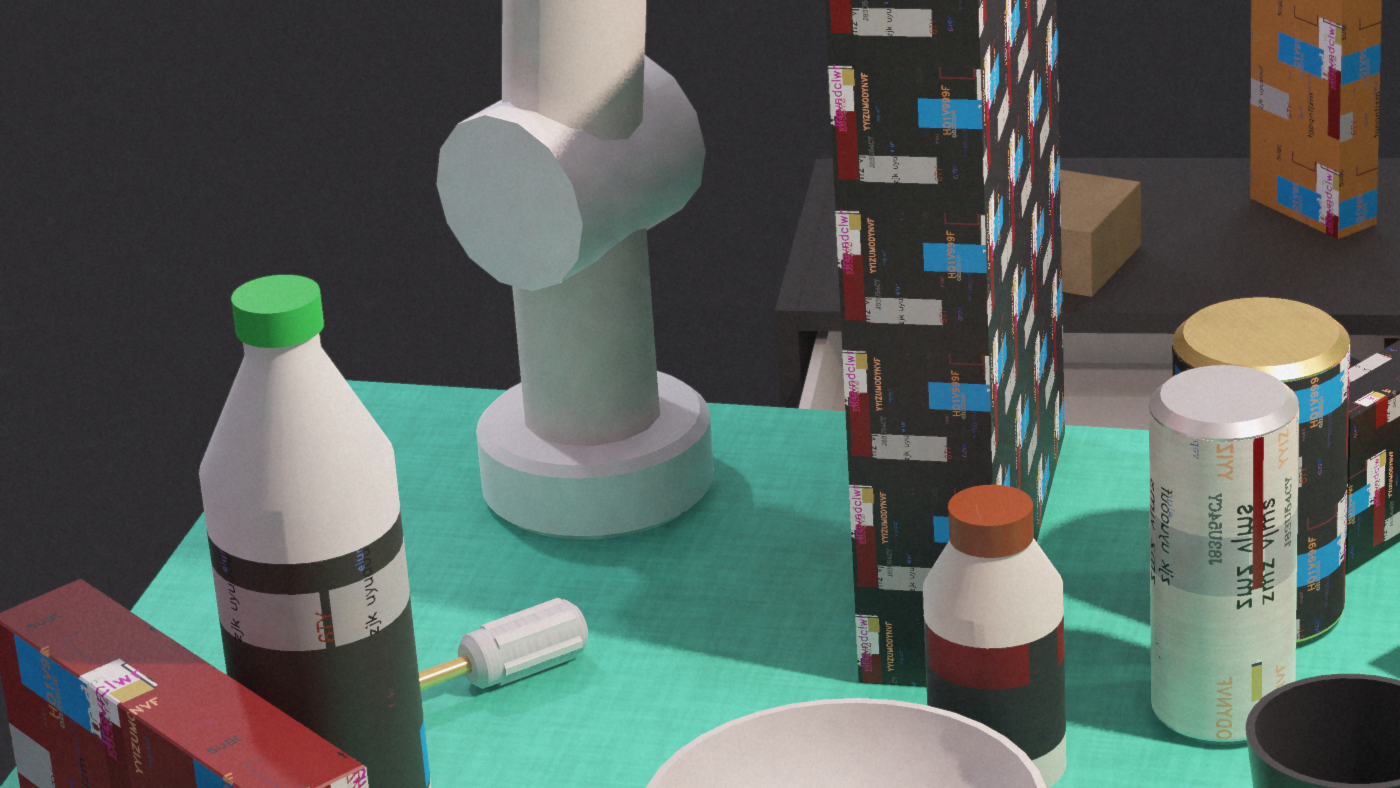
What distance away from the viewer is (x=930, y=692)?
53.60 inches

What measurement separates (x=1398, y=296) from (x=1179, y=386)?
1324 millimetres

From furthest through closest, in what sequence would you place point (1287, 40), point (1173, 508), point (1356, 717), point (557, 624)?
point (1287, 40) > point (557, 624) > point (1173, 508) > point (1356, 717)

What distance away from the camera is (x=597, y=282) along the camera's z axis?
1.517 metres

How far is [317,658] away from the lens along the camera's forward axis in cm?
130.5

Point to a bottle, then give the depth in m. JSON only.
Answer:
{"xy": [998, 626], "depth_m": 1.328}

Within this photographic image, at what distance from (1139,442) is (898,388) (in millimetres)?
250

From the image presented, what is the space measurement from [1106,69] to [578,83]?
2880mm

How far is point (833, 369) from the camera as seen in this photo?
2.743 meters

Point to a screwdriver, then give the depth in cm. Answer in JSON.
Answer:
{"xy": [515, 646], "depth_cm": 144.4}

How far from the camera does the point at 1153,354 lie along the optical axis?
276.5 cm

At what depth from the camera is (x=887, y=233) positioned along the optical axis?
1.347 metres

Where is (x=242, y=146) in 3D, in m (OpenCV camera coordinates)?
(-0.517, -0.280, 4.251)

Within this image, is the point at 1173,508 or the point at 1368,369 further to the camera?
the point at 1368,369

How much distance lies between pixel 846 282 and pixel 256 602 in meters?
0.242

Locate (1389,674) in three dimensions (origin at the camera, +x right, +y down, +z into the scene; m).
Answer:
(0.260, 0.106, 1.421)

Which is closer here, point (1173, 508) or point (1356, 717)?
point (1356, 717)

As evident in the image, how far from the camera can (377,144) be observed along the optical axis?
4232mm

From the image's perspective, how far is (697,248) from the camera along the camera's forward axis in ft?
12.909
